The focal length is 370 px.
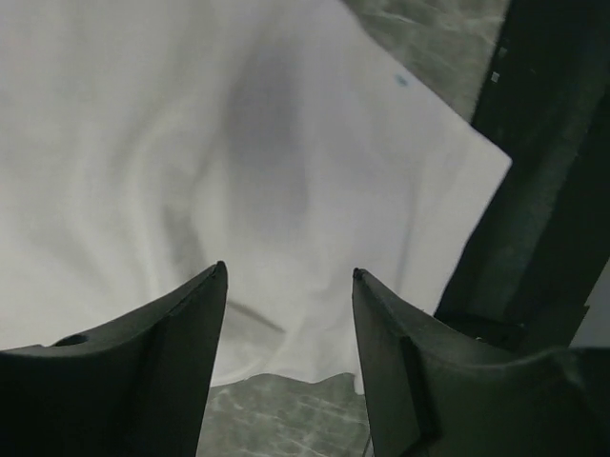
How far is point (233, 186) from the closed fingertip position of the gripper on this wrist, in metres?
0.074

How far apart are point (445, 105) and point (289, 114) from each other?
82mm

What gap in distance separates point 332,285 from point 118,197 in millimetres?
133

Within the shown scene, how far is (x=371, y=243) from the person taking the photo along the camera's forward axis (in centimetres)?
22.6

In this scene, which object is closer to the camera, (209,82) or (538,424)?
(538,424)

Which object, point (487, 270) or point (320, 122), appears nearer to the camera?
point (320, 122)

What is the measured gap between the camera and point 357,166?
0.670 ft

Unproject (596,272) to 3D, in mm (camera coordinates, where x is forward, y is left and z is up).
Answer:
(250, -198, -28)

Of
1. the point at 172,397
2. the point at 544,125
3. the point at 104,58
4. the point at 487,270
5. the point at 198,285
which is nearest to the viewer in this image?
the point at 172,397

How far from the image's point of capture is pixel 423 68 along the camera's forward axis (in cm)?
18.6

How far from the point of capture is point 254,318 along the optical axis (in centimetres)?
24.1

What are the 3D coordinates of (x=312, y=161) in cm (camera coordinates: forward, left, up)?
(20.0, -0.5, 3.7)

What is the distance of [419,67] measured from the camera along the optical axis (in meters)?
0.185

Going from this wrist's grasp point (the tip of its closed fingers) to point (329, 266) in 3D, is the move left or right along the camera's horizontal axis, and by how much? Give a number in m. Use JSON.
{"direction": "right", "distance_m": 0.022}

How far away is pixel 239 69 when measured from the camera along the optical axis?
17.7 centimetres

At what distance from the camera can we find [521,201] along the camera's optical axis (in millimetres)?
221

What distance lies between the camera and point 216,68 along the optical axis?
0.176 metres

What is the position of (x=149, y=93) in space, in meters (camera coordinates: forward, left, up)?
(0.178, 0.074, 0.066)

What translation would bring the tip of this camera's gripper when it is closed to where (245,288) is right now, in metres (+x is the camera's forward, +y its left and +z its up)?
(0.081, 0.030, -0.018)

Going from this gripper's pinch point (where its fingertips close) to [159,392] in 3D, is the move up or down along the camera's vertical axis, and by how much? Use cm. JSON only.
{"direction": "down", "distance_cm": 1.9}

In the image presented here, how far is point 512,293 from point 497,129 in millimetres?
115

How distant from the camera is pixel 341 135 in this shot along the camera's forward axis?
19.6 cm

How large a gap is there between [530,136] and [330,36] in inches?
4.85

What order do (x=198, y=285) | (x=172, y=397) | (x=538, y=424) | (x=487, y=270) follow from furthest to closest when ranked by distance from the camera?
(x=487, y=270), (x=198, y=285), (x=172, y=397), (x=538, y=424)

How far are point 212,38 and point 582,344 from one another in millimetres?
325

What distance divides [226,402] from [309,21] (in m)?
0.250

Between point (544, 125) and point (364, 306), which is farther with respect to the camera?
point (544, 125)
